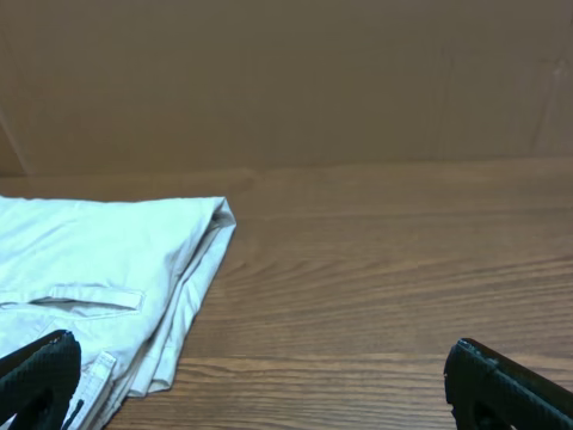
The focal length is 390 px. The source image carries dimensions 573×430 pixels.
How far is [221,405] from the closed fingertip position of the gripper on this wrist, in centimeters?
19.9

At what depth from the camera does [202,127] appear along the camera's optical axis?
58.6cm

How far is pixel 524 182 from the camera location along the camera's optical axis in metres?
0.540

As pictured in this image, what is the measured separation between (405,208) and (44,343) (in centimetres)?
45.8

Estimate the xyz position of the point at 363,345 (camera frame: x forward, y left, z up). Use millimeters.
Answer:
(307, -60, -103)

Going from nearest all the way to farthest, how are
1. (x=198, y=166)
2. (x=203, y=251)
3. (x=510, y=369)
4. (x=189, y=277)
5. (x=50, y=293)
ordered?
(x=510, y=369)
(x=50, y=293)
(x=189, y=277)
(x=203, y=251)
(x=198, y=166)

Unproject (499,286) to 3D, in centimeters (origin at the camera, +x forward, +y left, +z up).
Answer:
(36.3, -19.4, -6.5)

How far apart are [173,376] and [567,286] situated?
0.349 meters

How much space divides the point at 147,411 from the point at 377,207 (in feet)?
1.143

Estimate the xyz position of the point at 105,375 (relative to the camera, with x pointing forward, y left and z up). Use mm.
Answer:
(240, 116, -103)

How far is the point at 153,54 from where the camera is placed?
20.79 inches

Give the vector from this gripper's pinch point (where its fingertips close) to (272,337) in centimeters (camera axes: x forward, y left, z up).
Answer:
(22.1, 0.6, -6.6)

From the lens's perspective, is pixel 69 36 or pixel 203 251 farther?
pixel 69 36

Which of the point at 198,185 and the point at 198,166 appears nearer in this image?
the point at 198,185

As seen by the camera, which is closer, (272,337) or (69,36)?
(272,337)

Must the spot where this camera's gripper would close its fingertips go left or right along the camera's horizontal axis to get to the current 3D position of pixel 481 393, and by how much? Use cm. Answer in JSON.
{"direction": "right", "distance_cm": 4.7}

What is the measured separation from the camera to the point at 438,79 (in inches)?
21.67

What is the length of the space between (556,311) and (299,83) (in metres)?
0.403

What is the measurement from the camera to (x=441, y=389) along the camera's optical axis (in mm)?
272

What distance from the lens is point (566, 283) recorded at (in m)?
0.362

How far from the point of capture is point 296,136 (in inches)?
23.42

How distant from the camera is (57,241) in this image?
0.372 metres

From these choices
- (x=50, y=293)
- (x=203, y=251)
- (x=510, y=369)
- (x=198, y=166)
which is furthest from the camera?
(x=198, y=166)

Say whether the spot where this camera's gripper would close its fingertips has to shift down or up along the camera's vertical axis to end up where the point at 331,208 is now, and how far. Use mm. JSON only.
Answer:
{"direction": "up", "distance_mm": 42}

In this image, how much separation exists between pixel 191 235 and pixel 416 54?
0.393m

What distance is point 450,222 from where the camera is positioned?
0.459m

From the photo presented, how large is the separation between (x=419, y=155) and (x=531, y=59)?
18.9 cm
